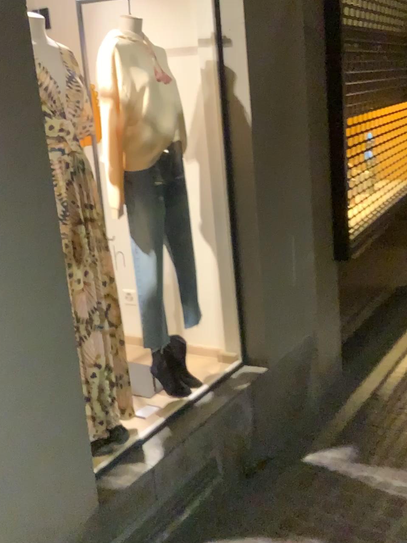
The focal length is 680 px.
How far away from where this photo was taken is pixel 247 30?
295 cm

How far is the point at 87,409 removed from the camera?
261 cm

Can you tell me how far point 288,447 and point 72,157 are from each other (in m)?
1.84

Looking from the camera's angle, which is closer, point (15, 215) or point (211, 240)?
point (15, 215)

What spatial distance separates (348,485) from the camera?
305 centimetres

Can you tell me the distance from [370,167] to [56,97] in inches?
109

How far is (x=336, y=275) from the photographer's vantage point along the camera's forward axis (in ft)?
13.8

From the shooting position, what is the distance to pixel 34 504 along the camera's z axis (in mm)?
2091

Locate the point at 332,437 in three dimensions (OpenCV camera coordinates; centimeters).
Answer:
(67, 86, 353)

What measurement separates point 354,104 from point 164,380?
2.21 meters

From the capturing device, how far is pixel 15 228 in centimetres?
194

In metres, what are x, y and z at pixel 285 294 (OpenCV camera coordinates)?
(0.41, 0.12, 3.44)

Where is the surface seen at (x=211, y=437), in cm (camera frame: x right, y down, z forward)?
(4, 72, 296)

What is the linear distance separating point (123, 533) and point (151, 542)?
236 mm

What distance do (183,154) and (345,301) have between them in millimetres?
2019

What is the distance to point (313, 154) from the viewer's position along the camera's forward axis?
3.70 m

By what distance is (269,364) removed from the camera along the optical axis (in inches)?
134

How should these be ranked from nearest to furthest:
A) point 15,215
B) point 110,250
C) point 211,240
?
1. point 15,215
2. point 110,250
3. point 211,240

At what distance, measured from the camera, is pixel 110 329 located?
8.76 ft

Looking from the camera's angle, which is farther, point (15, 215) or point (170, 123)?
point (170, 123)

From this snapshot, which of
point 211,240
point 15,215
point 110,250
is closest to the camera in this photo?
point 15,215

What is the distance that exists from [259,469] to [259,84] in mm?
1793
